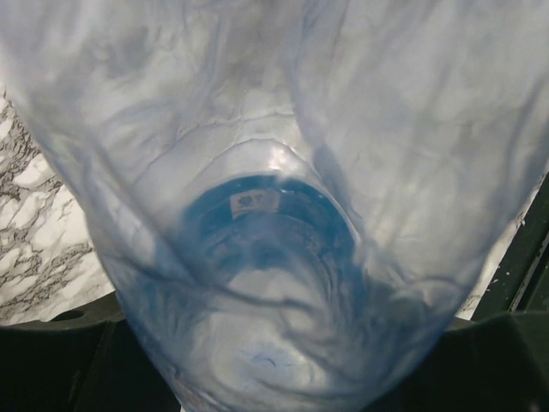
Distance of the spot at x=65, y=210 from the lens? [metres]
It's 0.269 metres away.
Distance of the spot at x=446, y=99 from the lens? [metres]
It's 0.313 metres away.
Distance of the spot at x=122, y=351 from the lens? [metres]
It's 0.070 metres away.
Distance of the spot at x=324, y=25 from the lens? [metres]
It's 0.310 metres away.
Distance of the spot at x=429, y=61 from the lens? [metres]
It's 0.316 metres away.
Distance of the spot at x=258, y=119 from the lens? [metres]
It's 0.293 metres away.
